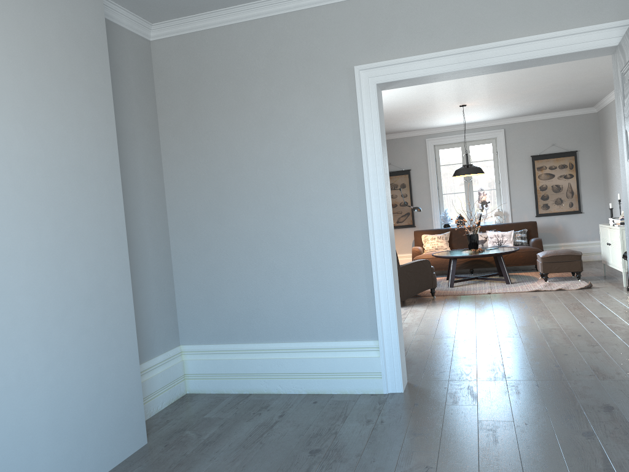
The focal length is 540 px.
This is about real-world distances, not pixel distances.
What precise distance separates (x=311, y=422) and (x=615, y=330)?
120 inches

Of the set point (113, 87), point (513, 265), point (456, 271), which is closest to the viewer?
point (113, 87)

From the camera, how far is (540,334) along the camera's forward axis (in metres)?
4.90

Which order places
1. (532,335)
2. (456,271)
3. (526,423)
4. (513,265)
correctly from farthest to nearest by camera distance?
1. (456,271)
2. (513,265)
3. (532,335)
4. (526,423)

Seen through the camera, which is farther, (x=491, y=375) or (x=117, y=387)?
(x=491, y=375)

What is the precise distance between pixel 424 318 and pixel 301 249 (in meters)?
2.72

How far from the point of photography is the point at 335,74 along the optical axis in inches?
145

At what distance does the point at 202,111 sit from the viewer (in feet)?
13.1

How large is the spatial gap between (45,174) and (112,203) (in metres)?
0.49

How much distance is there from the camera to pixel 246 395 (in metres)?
3.91

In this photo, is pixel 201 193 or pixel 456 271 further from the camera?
pixel 456 271

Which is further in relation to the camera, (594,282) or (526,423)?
(594,282)

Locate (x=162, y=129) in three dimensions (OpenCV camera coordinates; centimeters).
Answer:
(-114, -77, 408)

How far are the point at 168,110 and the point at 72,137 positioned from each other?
1352mm

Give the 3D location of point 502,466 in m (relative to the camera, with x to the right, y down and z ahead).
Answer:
(0.87, 1.08, 2.51)

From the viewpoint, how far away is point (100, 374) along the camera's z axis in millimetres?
2844

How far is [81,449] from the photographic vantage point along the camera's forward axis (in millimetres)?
2671

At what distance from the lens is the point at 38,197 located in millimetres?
2536

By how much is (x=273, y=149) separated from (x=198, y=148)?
23.3 inches

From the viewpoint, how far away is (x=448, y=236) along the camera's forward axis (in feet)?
32.4

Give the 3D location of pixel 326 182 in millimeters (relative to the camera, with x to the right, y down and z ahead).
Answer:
(82, -341, 3750)

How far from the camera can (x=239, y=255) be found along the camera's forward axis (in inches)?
156

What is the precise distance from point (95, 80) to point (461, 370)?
3126mm
